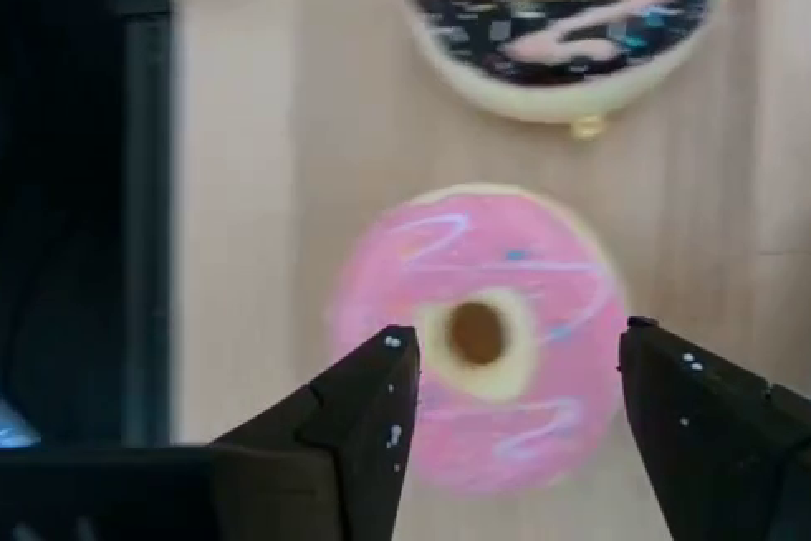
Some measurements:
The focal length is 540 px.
Scanning the photo from top to bottom, which of the dark sprinkled donut near 556,14 or the pink sprinkled donut near 480,339 would you reach last?
=> The pink sprinkled donut
Which of the pink sprinkled donut near 480,339 or the dark sprinkled donut near 556,14 sits with a smaller gap to the image's lower border?
=> The pink sprinkled donut
Relative to the dark sprinkled donut near 556,14, is steering to the right a move away from or toward it?
=> Toward
Suppose the image is cut down the middle and the two halves trade places. Would the dark sprinkled donut near 556,14 then sit in the left-hand half?
=> Yes
